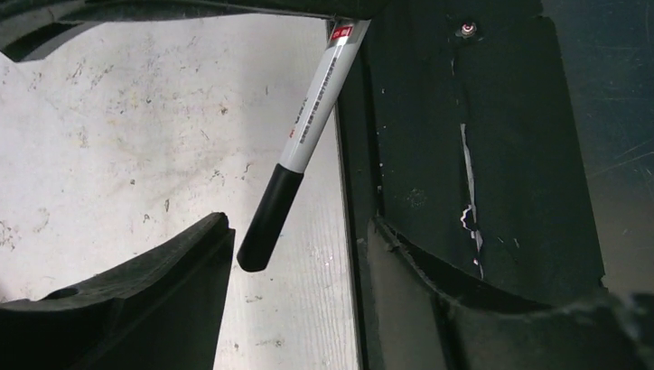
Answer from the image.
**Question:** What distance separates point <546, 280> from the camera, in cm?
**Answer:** Around 25.6 centimetres.

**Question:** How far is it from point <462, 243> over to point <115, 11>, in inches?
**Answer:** approx 9.6 inches

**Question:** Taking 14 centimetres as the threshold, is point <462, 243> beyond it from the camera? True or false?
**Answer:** True

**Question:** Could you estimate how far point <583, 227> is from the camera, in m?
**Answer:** Point <583, 227> sits about 0.255 metres away.

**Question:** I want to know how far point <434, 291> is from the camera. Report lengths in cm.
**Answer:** It's roughly 7.8 centimetres from the lens.

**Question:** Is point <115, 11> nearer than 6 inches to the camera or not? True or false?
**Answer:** True

